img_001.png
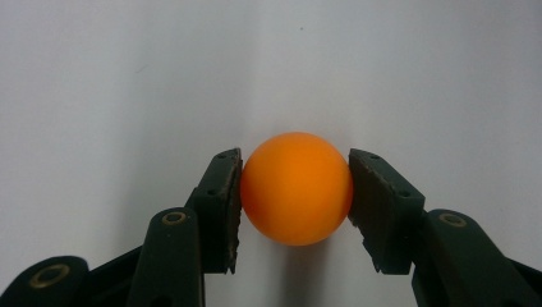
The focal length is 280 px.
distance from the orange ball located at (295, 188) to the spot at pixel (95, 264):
12.5 cm.
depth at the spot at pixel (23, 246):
14.5 cm.
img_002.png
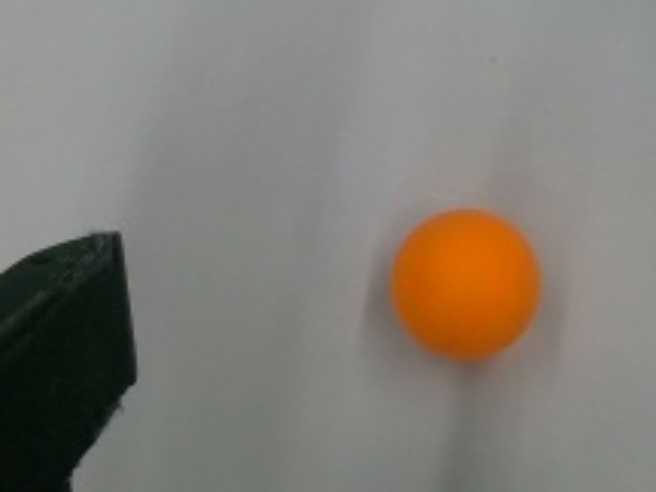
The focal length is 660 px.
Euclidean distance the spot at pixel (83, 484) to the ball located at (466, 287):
13.9 cm.
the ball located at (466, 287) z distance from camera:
16.1 cm.
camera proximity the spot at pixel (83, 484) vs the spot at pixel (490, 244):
The spot at pixel (490, 244).
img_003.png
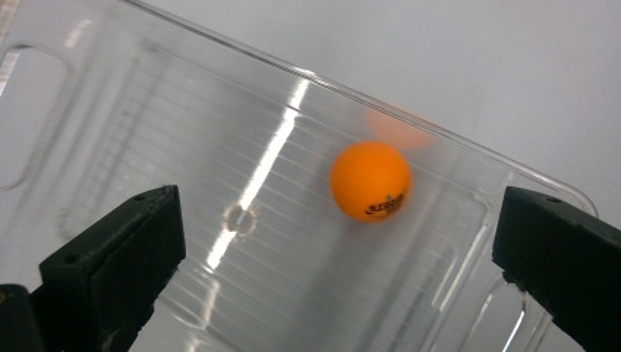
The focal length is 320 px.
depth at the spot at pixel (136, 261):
6.6 cm.
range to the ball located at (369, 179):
14.4 cm.
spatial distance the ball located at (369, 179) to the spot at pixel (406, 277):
7.2 cm.
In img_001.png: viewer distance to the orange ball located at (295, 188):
7.3 cm.
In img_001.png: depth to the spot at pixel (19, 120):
15.5 cm.
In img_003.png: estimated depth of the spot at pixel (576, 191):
16.5 cm.
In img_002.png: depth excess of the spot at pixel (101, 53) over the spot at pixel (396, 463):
5.8 cm.
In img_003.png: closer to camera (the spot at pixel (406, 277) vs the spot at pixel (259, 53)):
The spot at pixel (406, 277).
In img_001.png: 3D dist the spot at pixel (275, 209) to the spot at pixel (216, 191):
1.6 cm.
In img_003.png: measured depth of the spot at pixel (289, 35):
20.4 cm.
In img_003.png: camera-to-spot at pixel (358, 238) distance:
18.7 cm.
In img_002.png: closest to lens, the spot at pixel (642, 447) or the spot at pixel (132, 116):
The spot at pixel (642, 447).
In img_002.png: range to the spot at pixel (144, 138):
23.9 cm.
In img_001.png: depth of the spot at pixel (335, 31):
14.0 cm.
